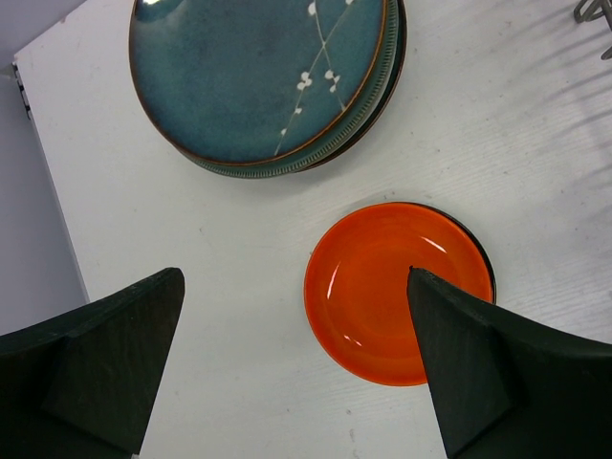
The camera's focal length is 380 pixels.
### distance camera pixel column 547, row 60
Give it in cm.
28.8 centimeters

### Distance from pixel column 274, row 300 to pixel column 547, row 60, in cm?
30.7 centimeters

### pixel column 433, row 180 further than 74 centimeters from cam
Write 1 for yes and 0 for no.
0

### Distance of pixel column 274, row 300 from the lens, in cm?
36.7 centimeters

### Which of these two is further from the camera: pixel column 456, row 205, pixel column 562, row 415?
pixel column 456, row 205

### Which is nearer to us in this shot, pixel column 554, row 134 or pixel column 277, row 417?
pixel column 554, row 134

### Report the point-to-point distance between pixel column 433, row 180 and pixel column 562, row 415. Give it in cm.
27.5 centimeters

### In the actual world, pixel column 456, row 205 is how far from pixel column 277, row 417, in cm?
26.5 centimeters

